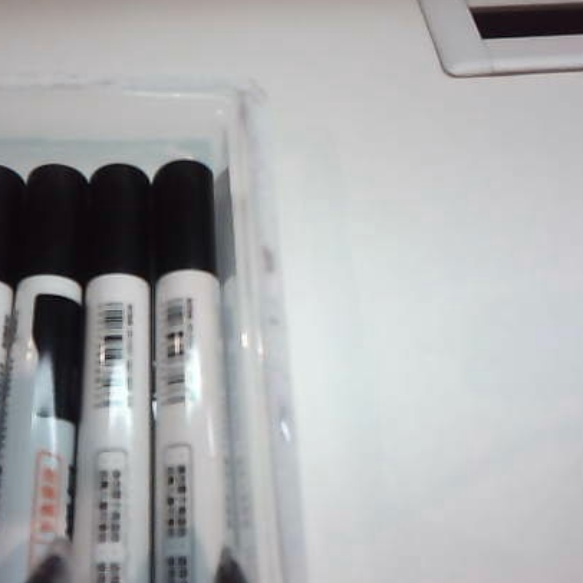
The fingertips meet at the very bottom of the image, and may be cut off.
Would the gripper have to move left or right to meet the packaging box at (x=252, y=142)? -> Right.
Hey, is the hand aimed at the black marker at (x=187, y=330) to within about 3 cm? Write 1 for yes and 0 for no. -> 1
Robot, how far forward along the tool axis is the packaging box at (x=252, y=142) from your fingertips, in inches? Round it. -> 5 in.
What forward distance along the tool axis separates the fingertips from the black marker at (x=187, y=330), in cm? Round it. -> 6 cm.
